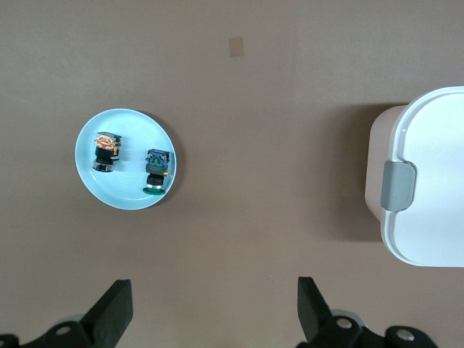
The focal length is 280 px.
I need the distance from the fingertips to the pale blue plate at column 128, row 157.
1: 0.061 meters
2: 0.115 meters
3: 0.411 meters
4: 0.217 meters

3

